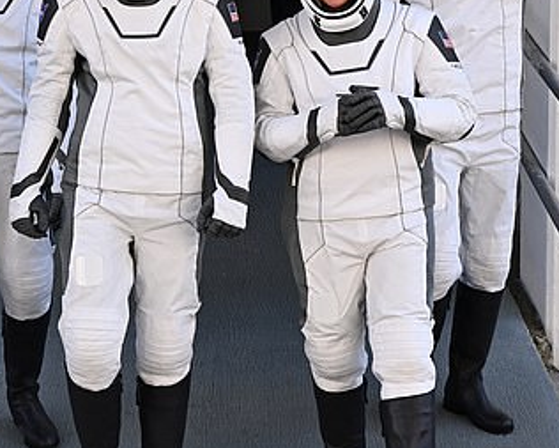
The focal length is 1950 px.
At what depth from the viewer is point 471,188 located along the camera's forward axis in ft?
18.9

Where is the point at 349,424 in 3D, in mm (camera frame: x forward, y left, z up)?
(5297, -189, -539)

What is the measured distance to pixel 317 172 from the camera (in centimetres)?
510

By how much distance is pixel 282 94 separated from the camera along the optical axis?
5.15 metres

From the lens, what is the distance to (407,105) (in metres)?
4.95

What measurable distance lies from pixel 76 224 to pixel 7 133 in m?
0.54

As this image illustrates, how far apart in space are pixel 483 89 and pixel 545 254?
3.76 ft

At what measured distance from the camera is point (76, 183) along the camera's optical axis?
16.8ft

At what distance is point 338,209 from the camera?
200 inches

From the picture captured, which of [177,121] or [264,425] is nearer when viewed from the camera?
[177,121]

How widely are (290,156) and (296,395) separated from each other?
129 cm

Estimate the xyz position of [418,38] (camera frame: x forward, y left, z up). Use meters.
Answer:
(5.14, -0.37, 0.49)

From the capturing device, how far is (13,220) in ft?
16.8

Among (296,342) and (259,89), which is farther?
(296,342)

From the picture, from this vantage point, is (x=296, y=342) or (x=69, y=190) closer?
(x=69, y=190)

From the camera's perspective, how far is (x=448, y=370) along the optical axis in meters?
6.24

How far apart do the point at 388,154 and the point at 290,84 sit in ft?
1.05

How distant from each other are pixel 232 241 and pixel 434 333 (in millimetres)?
1554

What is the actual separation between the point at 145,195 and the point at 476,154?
1.13 meters

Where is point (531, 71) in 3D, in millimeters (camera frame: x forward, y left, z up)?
(6904, -894, 539)

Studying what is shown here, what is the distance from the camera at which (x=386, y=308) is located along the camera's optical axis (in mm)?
5064
